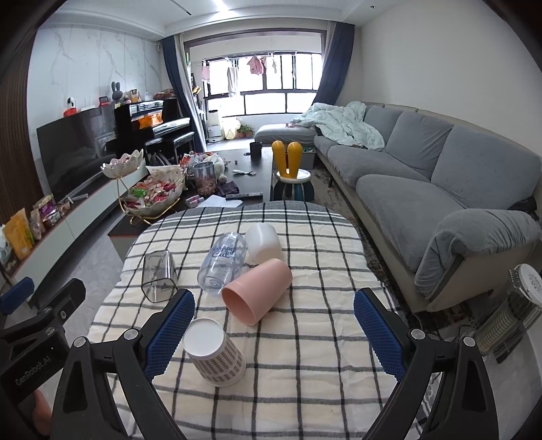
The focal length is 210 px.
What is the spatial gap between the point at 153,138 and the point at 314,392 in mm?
2673

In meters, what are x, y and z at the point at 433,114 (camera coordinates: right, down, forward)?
(1.415, -1.057, 1.220)

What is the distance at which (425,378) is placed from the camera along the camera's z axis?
0.040m

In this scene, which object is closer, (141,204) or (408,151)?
(141,204)

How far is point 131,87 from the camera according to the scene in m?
1.881

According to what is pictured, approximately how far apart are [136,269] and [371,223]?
1068mm

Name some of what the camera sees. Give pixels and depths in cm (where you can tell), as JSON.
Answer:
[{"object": "pink cup", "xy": [257, 291], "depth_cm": 30.2}, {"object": "white cup", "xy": [263, 242], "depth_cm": 41.0}, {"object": "heater", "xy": [512, 311]}, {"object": "grey sofa", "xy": [423, 190], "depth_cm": 94.1}, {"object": "smoky square cup", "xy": [158, 276], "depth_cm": 33.2}, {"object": "clear printed cup", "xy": [222, 262]}]

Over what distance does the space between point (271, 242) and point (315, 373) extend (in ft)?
0.827

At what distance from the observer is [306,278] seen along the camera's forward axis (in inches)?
15.73

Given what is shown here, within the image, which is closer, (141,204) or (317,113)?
(141,204)

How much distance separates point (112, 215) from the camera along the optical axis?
173.2cm

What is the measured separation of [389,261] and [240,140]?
4307 millimetres

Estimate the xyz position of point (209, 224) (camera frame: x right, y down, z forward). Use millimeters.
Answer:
(-182, -25, 568)

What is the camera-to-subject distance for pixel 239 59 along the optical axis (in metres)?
3.230

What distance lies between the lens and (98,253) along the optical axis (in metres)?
1.247

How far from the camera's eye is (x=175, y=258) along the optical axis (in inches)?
17.97

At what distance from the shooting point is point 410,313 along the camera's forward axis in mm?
767
